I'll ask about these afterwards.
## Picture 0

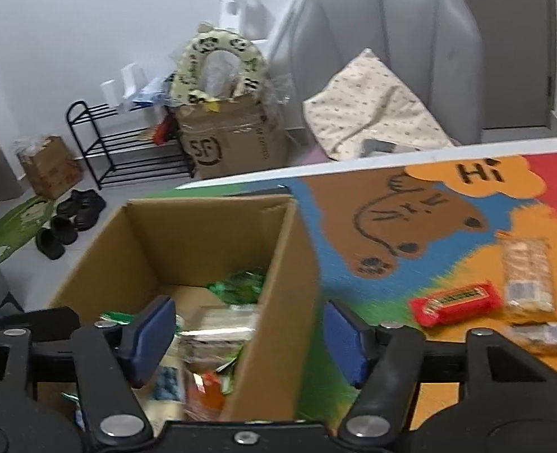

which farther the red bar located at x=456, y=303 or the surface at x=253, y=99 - The surface at x=253, y=99
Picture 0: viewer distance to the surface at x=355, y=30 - 92.1 centimeters
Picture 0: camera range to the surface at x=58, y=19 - 177.6 centimeters
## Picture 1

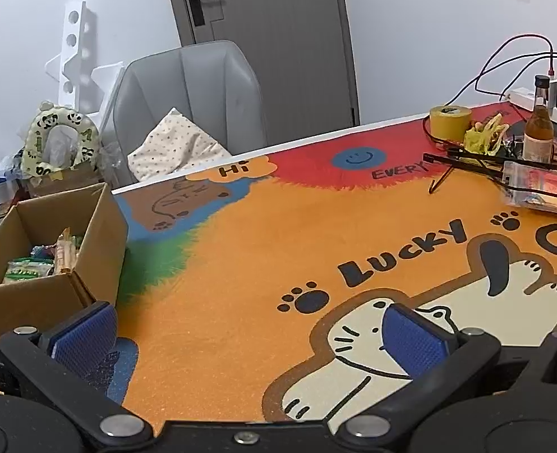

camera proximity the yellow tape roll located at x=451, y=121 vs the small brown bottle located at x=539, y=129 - The small brown bottle
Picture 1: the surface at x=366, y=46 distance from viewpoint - 186.2 centimeters
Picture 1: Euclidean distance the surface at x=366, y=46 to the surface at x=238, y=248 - 168.0 centimeters
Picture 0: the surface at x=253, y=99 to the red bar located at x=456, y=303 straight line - 145.4 centimeters
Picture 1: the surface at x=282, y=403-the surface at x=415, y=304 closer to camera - The surface at x=282, y=403
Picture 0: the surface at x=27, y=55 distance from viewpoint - 193.5 centimeters
